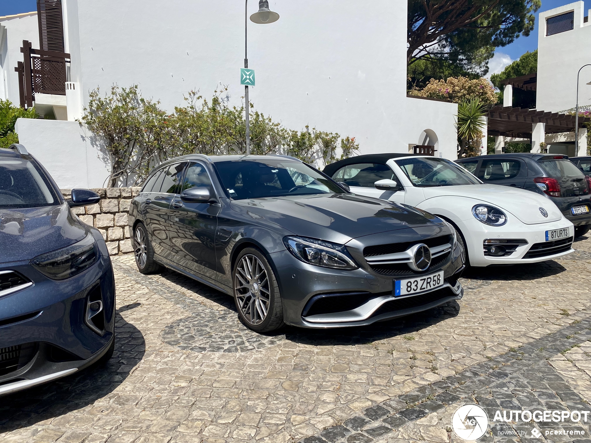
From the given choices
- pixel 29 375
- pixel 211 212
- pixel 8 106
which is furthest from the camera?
pixel 8 106

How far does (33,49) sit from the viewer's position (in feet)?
38.4

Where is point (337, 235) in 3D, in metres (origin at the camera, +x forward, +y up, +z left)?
(3.55, -0.10, -0.31)

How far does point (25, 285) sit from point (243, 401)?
4.56ft

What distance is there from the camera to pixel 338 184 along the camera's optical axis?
210 inches

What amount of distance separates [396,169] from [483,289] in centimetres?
203

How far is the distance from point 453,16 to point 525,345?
26068 millimetres

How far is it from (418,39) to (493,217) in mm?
24102

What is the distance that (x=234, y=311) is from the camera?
15.4ft

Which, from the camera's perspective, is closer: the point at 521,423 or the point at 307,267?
the point at 521,423

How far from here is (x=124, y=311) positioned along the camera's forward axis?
4.79 meters

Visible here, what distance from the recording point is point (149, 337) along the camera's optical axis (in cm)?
402

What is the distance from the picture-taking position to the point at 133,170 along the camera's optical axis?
11.3 meters

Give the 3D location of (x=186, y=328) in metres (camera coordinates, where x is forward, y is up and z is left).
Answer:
(4.23, -0.95, 0.98)

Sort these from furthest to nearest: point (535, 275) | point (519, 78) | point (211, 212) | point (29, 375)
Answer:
point (519, 78) → point (535, 275) → point (211, 212) → point (29, 375)

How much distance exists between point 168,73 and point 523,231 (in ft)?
30.9

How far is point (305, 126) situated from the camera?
1445 cm

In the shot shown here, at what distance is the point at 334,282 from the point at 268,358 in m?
0.75

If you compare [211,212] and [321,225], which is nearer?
[321,225]

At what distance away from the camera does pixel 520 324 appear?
13.5ft

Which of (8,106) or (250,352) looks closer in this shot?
(250,352)

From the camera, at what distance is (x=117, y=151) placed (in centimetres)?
1092

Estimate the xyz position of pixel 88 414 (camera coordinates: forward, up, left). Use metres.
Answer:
(2.75, -1.12, 1.20)
